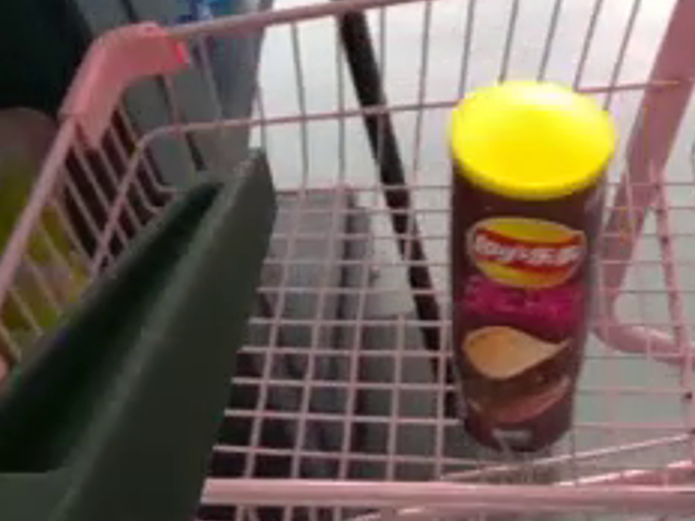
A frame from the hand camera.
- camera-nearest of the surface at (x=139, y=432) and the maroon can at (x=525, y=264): The surface at (x=139, y=432).
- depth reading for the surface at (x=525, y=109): 398 mm.
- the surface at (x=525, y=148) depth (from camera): 385 mm.
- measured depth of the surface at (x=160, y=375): 98 mm.
